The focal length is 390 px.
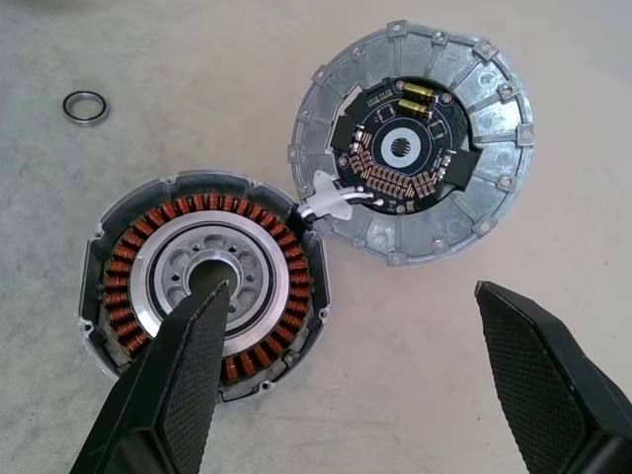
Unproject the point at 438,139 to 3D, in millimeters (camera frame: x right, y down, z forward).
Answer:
(43, -32, 131)

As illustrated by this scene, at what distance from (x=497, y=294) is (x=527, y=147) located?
56mm

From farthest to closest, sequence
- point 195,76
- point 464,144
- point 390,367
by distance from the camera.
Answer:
point 195,76
point 390,367
point 464,144

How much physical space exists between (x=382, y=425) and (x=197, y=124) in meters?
0.16

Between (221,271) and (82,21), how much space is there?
0.17m

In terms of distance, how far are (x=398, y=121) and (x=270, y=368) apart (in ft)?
0.31

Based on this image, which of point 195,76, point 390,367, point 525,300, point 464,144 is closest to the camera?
point 525,300

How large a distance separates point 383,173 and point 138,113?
0.423 feet

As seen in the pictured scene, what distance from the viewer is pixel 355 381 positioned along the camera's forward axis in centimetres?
15.6

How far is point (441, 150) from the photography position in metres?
0.13

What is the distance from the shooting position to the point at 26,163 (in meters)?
0.17

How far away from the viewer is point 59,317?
0.479ft

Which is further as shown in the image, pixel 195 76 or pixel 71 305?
pixel 195 76

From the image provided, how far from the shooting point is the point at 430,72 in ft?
0.42

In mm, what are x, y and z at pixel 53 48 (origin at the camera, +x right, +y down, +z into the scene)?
(-131, -94, 196)

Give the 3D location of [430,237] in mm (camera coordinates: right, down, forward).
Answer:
(40, 1, 133)

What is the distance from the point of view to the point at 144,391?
2.49 inches

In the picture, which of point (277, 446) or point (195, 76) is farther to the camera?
point (195, 76)

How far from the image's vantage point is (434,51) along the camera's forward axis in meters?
0.13

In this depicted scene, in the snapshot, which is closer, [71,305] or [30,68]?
[71,305]

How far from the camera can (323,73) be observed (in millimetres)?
138

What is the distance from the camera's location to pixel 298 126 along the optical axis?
14.5cm

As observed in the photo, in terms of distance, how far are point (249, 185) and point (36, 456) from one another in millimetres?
117
